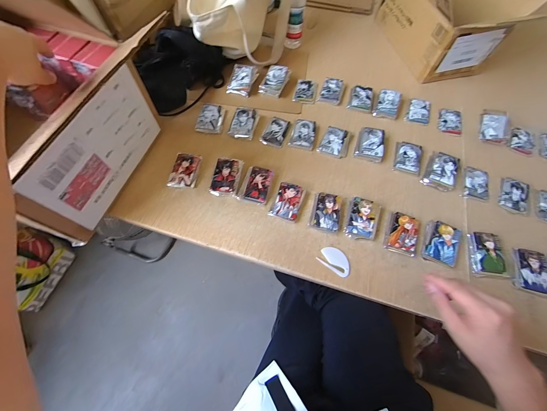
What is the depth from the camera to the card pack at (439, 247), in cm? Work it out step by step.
Opposite edges: (446, 223), (437, 262)
Physical span across the view ≈ 8.7 cm
Span in the image = √((446 − 437)² + (262 − 223)²) = 40 px
Focal length ≈ 240 px
Depth = focal length × physical span / span in the image = 240 × 8.7 / 40 = 52.2 cm
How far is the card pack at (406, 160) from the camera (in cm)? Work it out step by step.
Opposite edges: (410, 143), (406, 172)
Physical span across the view ≈ 7.6 cm
Span in the image = √((410 − 406)² + (172 − 143)²) = 29 px
Depth = focal length × physical span / span in the image = 240 × 7.6 / 29 = 62.9 cm
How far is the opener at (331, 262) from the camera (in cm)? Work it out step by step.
Opposite edges: (320, 250), (350, 272)
Physical span across the view ≈ 7.8 cm
Span in the image = √((350 − 320)² + (272 − 250)²) = 37 px
Depth = focal length × physical span / span in the image = 240 × 7.8 / 37 = 50.6 cm
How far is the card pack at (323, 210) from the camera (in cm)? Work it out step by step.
Opposite edges: (331, 194), (323, 230)
Physical span across the view ≈ 8.5 cm
Span in the image = √((331 − 323)² + (230 − 194)²) = 37 px
Depth = focal length × physical span / span in the image = 240 × 8.5 / 37 = 55.1 cm
